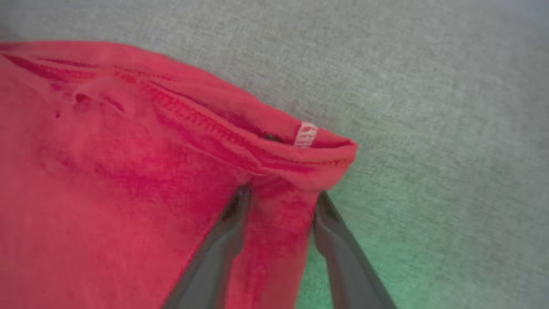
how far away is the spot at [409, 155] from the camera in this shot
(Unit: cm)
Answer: 9.5 cm
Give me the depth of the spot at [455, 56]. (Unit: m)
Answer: 0.097 m
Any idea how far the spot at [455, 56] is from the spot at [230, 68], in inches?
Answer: 4.1 in
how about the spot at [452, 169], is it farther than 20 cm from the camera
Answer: no
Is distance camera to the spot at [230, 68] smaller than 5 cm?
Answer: no
